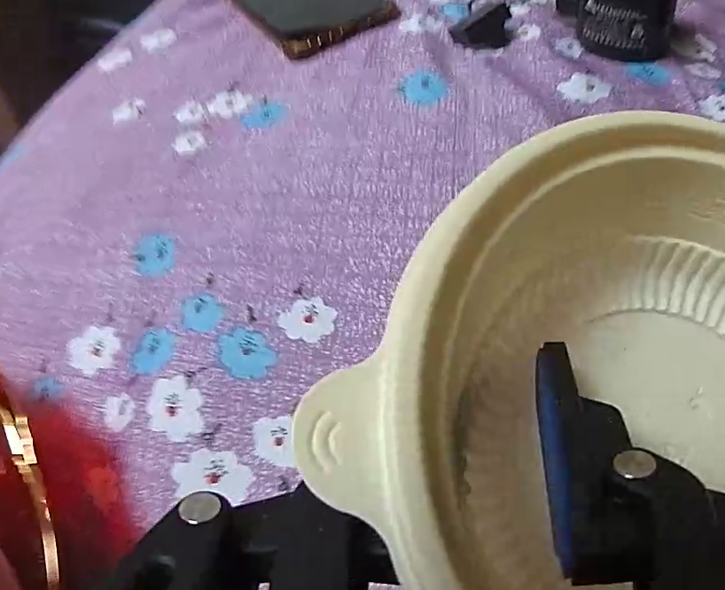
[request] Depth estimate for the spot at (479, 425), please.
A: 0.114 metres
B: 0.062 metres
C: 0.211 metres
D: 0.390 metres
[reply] A: 0.114 metres
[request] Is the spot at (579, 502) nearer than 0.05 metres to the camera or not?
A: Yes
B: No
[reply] B: No
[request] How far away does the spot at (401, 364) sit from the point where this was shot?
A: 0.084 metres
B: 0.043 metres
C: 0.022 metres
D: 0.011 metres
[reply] A: 0.084 metres
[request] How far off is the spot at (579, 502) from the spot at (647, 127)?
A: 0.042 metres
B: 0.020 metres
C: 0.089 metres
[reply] C: 0.089 metres
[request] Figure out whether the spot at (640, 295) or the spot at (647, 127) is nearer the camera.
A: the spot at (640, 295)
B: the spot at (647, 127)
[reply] B: the spot at (647, 127)
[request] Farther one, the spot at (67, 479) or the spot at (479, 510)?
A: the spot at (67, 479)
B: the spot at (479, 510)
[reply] A: the spot at (67, 479)
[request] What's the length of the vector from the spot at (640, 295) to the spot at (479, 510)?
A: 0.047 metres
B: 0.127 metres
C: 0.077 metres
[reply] C: 0.077 metres
